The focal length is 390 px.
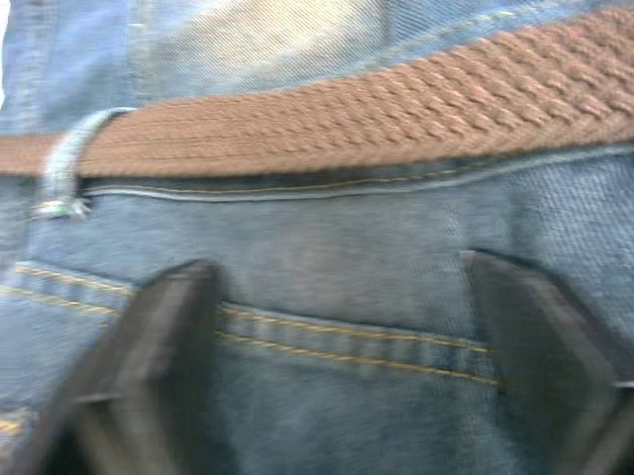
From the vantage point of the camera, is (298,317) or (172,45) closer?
(298,317)

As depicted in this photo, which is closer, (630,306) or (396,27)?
(630,306)

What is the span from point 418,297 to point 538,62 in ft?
0.197

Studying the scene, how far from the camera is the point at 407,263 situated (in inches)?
3.81

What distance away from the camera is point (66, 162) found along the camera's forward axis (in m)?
0.124

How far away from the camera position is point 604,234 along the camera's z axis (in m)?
0.081

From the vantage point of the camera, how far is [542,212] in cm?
8.7

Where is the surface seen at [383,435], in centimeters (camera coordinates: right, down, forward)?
(1.5, 4.6, 8.7)

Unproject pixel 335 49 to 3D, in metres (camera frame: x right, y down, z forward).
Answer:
(0.006, -0.059, 0.123)

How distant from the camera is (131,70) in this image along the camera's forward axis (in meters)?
0.155

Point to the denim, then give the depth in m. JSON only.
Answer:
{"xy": [327, 237], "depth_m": 0.103}

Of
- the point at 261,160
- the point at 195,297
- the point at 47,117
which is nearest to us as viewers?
the point at 195,297

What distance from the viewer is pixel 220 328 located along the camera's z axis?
94mm

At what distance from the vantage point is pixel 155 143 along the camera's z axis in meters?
0.115

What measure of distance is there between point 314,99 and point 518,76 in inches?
1.99

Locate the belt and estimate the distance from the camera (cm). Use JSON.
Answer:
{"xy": [396, 110], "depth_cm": 9.7}

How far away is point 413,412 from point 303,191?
0.062 m

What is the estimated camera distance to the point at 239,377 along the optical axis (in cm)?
9.8

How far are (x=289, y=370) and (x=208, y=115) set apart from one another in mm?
75
